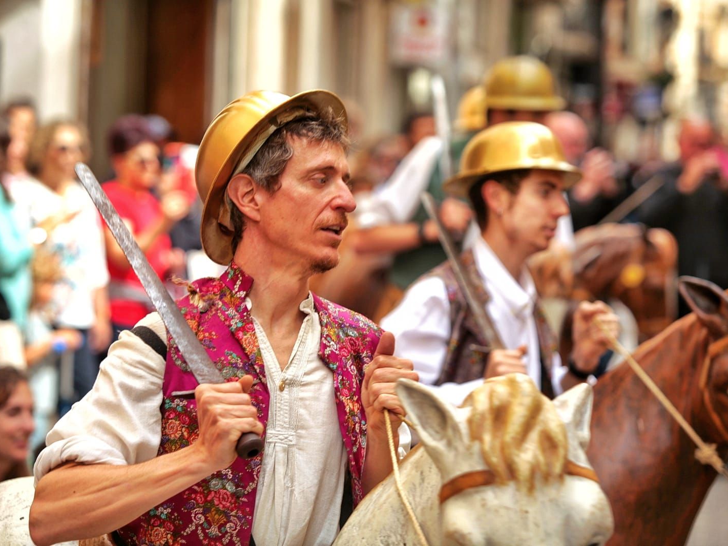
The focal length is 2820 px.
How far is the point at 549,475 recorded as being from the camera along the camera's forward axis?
5177 millimetres

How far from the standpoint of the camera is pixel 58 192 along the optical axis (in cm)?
1675

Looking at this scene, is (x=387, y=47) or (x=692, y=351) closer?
(x=692, y=351)

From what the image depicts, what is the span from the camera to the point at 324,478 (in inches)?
258

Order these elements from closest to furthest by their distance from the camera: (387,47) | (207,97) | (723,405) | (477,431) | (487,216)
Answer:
(477,431) < (723,405) < (487,216) < (207,97) < (387,47)

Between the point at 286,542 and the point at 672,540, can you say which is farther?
the point at 672,540

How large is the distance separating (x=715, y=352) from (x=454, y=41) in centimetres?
4467

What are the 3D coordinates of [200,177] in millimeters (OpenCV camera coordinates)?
(-402, -234, 6921)

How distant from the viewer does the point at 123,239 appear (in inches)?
250

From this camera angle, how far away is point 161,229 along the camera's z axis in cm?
1722

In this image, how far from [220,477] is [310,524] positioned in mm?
354

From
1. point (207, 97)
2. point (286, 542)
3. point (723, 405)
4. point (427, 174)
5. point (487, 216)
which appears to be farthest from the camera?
point (207, 97)

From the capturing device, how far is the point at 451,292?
405 inches

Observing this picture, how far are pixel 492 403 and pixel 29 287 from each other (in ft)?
35.2

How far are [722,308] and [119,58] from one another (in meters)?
24.2

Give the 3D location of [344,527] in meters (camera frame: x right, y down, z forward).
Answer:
(-0.04, 0.55, 6.09)

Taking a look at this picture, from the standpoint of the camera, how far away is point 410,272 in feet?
54.0

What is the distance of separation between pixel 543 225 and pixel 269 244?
3967 mm

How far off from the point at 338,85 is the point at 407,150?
20712mm

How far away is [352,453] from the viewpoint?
21.6 feet

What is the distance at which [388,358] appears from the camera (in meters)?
6.38

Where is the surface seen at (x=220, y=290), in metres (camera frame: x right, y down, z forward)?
(-0.34, 0.04, 6.71)

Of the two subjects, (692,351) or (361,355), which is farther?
(692,351)
